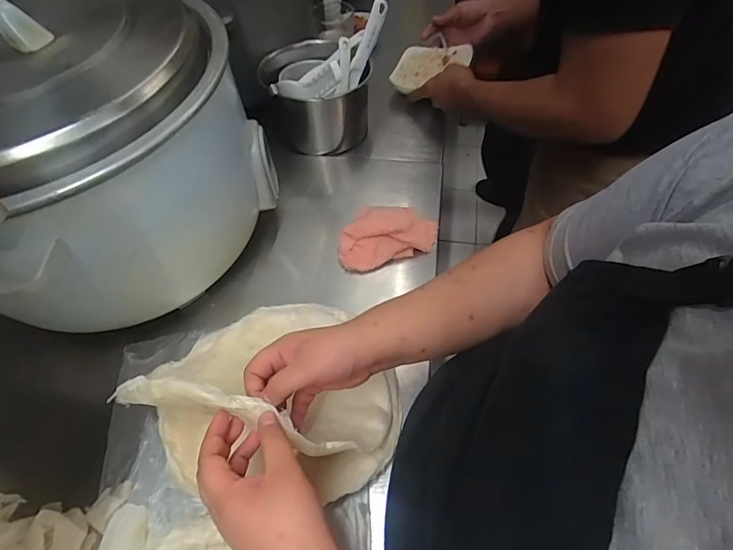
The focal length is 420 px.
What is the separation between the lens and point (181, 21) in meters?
0.444

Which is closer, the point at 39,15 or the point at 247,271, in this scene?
the point at 39,15

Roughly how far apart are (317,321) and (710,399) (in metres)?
0.422

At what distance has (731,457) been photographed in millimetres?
166

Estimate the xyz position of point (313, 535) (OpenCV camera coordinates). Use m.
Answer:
(-0.036, 0.179, 0.287)

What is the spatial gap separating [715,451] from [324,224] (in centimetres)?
65.3

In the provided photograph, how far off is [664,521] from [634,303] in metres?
0.100

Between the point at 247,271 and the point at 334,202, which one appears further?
the point at 334,202

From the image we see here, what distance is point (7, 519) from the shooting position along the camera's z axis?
446mm

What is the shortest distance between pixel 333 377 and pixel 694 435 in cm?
25.2

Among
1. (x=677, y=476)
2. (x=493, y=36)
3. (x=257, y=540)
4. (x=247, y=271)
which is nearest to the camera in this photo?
(x=677, y=476)

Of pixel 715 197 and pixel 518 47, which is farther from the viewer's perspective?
pixel 518 47

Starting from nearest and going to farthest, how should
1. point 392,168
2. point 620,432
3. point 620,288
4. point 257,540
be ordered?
1. point 620,432
2. point 620,288
3. point 257,540
4. point 392,168

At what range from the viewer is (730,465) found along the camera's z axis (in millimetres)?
166

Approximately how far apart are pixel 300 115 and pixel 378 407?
0.486 metres

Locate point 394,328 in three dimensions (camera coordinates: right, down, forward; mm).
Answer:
(26, 49, 385)

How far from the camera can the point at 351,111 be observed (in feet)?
2.298

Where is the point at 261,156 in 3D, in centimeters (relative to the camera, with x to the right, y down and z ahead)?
(-14.8, -16.6, 58.4)

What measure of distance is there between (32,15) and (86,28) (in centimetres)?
4.3

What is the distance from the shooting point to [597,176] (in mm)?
610

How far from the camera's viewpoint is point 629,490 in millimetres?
191

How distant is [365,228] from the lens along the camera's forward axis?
0.605 metres

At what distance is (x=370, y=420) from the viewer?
449 millimetres
